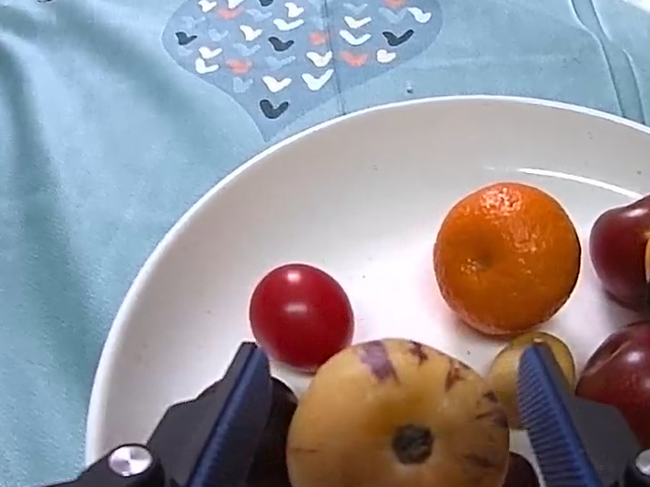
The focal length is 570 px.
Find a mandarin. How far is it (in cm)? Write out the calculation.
Position in the image: (507, 260)
Edges: (446, 302), (568, 214)
Span in pixels = sqrt((568 - 446)^2 + (302 - 214)^2) = 150 px
Actual span: about 4.5 cm
Distance from the camera = focal length * actual span / span in pixels = 570 * 4.5 / 150 = 17.1 cm
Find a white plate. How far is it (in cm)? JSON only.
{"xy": [392, 168], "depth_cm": 21.6}
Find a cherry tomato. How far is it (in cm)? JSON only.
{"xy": [300, 315], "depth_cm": 15.5}
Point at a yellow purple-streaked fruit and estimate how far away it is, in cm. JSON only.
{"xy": [399, 448], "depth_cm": 10.0}
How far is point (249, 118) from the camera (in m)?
0.268
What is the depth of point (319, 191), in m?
0.203
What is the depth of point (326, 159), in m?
0.206
